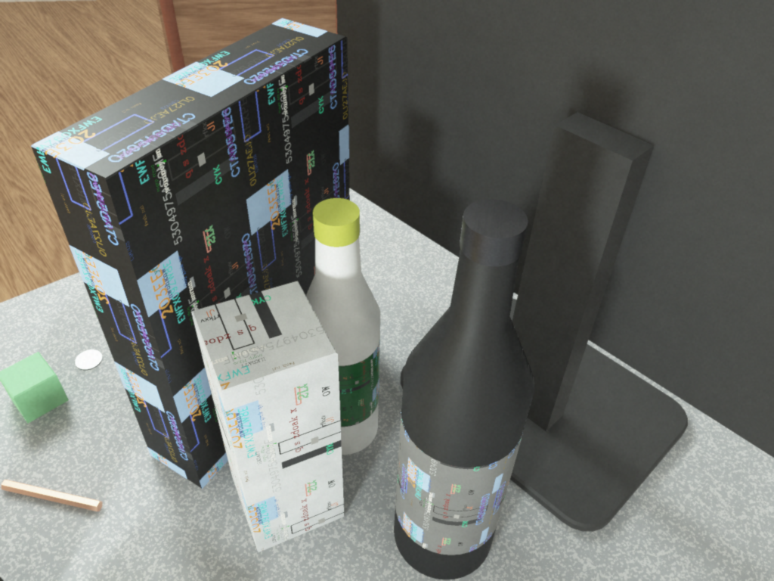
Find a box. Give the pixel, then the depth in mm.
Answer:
(276, 409), 401 mm

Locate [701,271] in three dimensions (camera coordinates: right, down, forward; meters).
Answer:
(0.198, -0.012, 0.422)

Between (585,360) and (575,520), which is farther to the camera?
(585,360)

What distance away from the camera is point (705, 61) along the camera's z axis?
1.182 ft

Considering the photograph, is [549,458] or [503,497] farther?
[549,458]

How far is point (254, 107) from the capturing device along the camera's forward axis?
41.4 cm

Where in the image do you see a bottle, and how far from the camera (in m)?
[348, 318], 0.464 m

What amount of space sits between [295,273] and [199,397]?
121 mm

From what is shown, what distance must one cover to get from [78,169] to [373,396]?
281 mm

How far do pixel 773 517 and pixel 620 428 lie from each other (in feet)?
0.43

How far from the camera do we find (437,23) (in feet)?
1.59

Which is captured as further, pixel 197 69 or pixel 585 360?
pixel 585 360

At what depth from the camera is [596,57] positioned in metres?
0.41

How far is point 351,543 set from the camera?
20.02 inches

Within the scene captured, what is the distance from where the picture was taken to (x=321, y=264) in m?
0.45

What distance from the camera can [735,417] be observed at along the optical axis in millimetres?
456

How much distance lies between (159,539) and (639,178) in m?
0.43

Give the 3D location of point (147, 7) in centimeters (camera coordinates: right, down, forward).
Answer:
(-122.3, -143.8, 341.1)

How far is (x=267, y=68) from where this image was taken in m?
0.43
